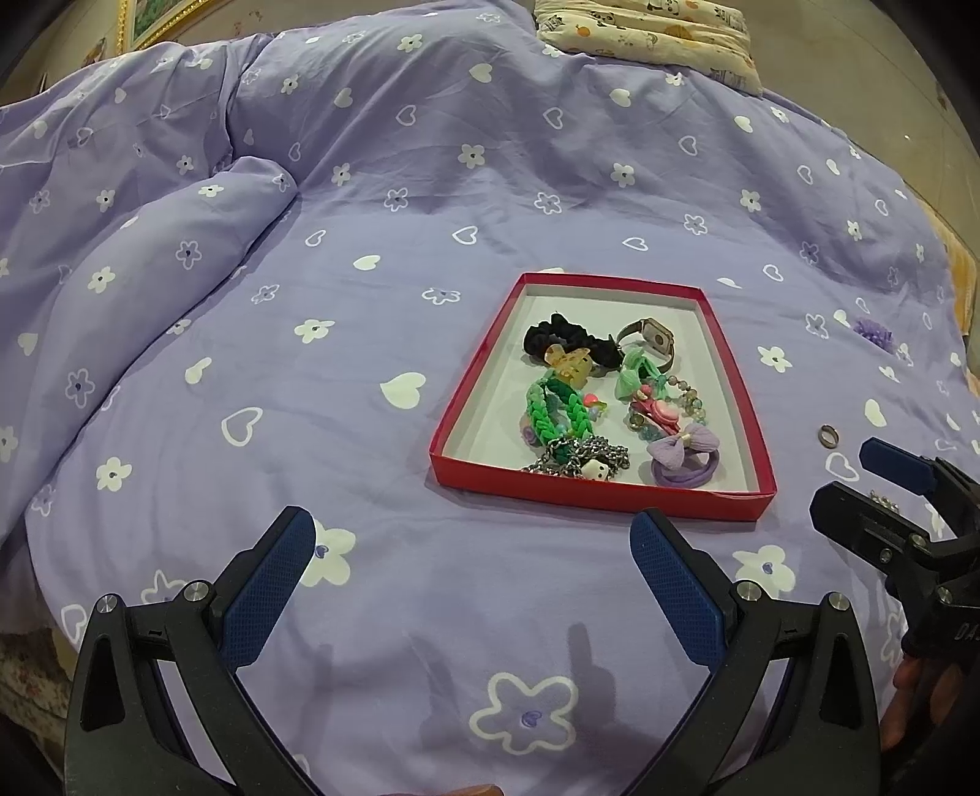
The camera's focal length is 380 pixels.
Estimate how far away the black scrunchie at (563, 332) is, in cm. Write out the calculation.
Real span ~ 8.0 cm
Opposite edges: (525, 333), (617, 345)
Span in pixels = sqrt((617 - 525)**2 + (345 - 333)**2) = 93 px
Depth = focal length * real span / span in pixels = 380 * 8.0 / 93 = 32.7 cm
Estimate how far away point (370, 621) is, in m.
0.16
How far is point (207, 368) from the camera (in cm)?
32.7
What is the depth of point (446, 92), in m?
0.45
